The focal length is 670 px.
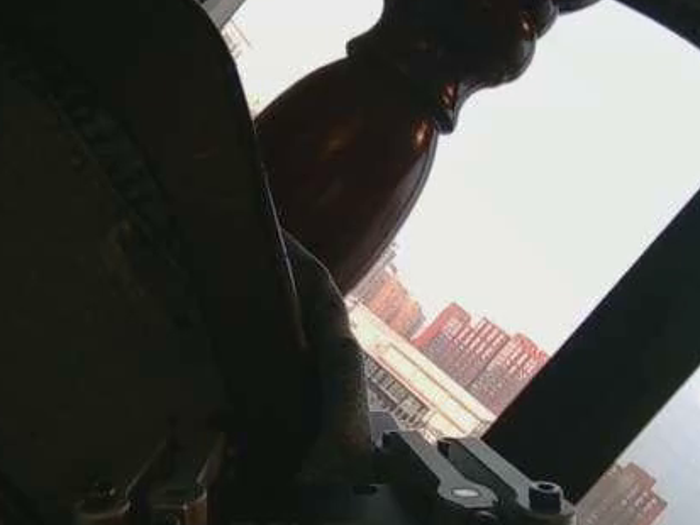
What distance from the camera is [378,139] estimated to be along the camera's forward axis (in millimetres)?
268

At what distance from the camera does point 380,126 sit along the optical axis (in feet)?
0.88

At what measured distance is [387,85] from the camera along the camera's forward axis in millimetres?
271

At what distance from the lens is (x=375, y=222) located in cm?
27.3

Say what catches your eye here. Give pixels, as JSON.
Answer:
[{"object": "turned post", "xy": [444, 51]}]
